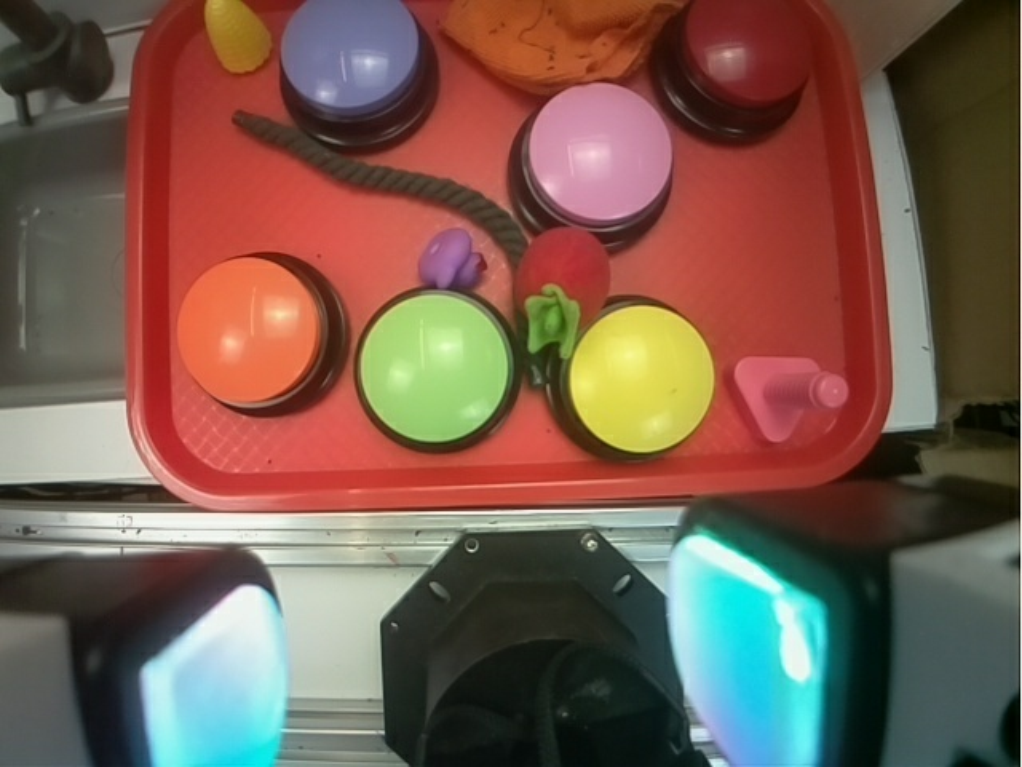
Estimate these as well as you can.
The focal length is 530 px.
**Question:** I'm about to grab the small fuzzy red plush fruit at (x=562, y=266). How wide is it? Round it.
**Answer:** 0.04 metres

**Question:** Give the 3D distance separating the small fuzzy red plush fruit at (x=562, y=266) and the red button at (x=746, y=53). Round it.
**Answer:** 0.15 metres

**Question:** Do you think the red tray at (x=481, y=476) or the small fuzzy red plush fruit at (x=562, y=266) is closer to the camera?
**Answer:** the small fuzzy red plush fruit

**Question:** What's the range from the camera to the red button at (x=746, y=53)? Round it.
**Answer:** 0.25 metres

